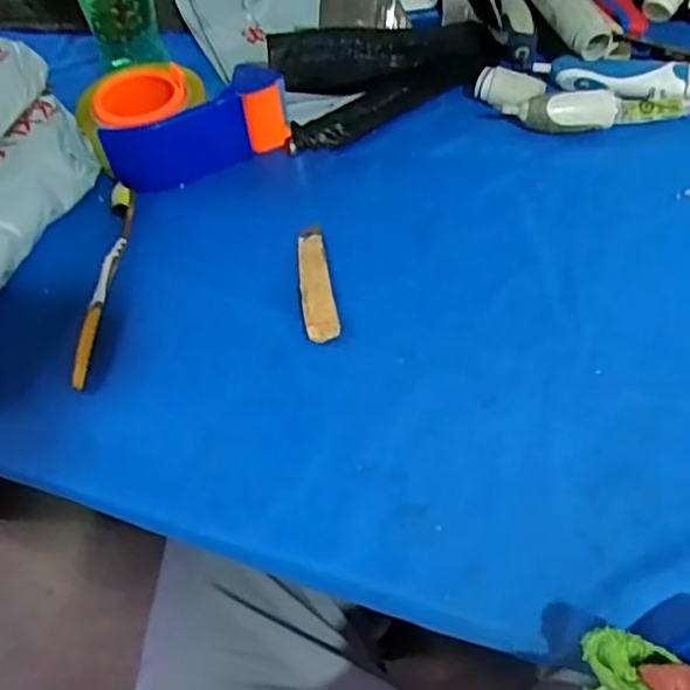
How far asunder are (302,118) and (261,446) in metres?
0.311

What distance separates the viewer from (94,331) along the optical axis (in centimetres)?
46.9

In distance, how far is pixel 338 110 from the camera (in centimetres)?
60.0

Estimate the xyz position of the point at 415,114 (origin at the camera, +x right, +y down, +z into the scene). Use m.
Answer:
(0.061, -0.200, 0.594)

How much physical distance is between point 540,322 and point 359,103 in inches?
10.57

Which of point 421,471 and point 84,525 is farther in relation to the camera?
point 84,525

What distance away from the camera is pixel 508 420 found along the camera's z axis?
423 millimetres

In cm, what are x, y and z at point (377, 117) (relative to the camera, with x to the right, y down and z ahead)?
(2.8, -19.6, 59.2)

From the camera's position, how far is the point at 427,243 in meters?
0.510

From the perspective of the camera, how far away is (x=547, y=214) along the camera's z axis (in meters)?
0.520

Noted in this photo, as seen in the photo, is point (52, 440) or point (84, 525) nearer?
point (52, 440)

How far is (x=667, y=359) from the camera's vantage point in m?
0.444

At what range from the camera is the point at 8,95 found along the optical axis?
20.36 inches

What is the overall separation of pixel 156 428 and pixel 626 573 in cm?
28.4

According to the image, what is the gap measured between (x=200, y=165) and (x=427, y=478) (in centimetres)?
31.7

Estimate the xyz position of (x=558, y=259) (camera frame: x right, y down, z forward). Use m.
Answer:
(0.154, -0.062, 0.496)

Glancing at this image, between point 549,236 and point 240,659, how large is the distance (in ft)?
1.189

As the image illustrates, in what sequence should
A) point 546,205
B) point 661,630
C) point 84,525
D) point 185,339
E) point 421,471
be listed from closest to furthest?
point 661,630, point 421,471, point 185,339, point 546,205, point 84,525

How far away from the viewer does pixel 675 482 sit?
1.296ft

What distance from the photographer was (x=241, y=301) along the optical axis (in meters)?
0.484

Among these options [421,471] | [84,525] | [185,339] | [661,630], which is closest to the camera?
[661,630]

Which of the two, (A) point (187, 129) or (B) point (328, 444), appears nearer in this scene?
(B) point (328, 444)

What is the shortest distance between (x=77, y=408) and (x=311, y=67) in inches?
13.62
